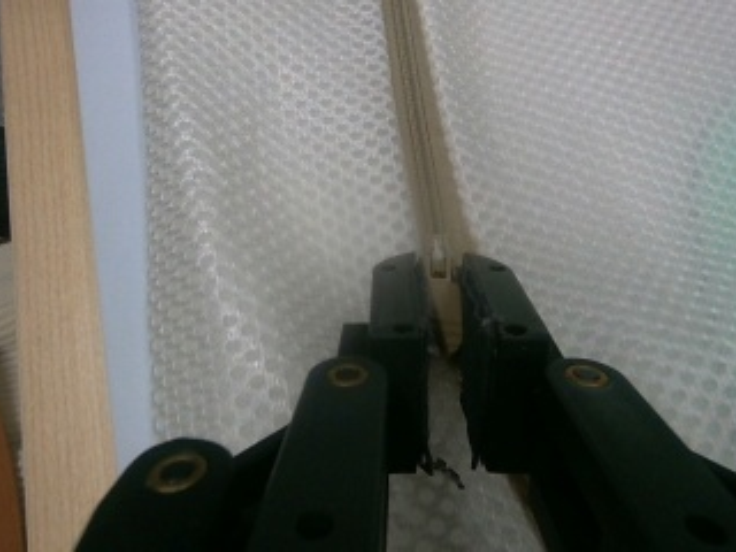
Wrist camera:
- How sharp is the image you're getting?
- It is rather soft and slightly blurry, though the main things can still be made out.
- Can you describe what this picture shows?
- My black gripper jaws are closed around the pull of a beige zipper that runs through whitish, bubble-textured material, with a pale wooden edge on the left.
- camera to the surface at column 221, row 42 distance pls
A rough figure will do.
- 6 inches
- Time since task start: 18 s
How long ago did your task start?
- My task started 18 seconds ago.
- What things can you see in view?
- Gripper jaws, a zipper, textured whitish material, a wooden edge
